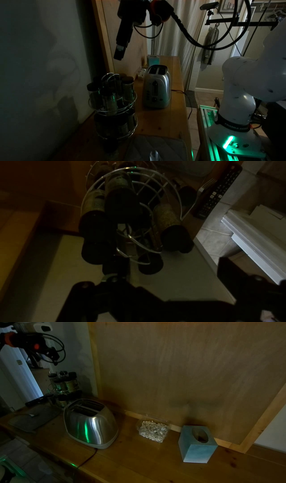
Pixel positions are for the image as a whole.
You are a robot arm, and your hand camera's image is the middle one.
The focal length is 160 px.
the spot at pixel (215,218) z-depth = 1640mm
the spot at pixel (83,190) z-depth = 407mm
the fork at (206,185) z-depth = 455mm
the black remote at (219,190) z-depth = 452mm
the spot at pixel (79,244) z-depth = 478mm
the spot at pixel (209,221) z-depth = 1645mm
